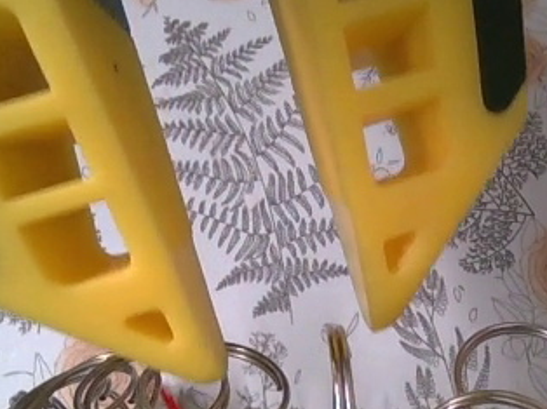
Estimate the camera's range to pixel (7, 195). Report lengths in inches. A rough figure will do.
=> Roughly 3 inches.
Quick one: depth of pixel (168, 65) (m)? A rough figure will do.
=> Roughly 0.33 metres.
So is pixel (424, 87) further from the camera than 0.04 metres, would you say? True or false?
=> True.
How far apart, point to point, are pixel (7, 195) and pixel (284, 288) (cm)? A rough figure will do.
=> Roughly 21 centimetres.
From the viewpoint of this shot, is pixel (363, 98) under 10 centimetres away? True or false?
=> True.
